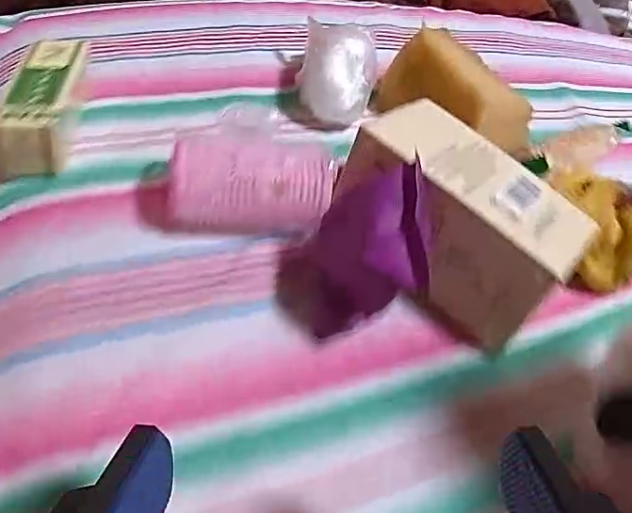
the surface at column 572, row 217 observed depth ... 8.5 inches
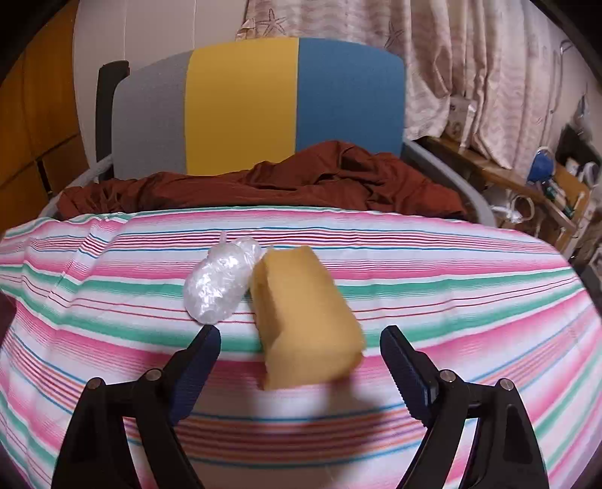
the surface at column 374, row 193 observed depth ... 16.1 inches
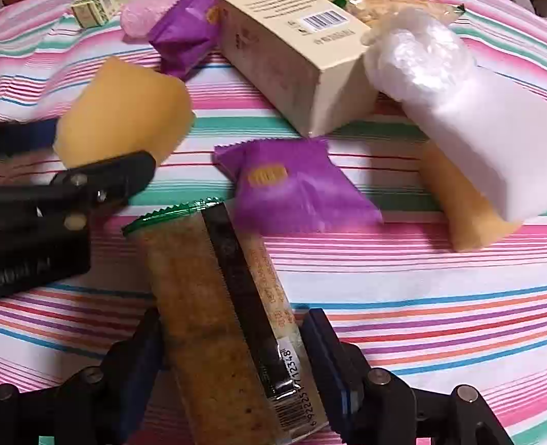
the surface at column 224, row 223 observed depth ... 4.9 inches
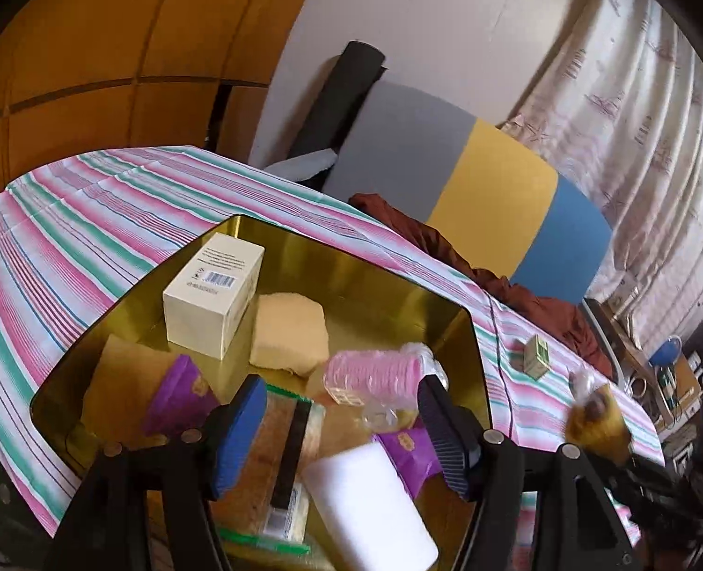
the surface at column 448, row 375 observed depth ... 10.4 inches
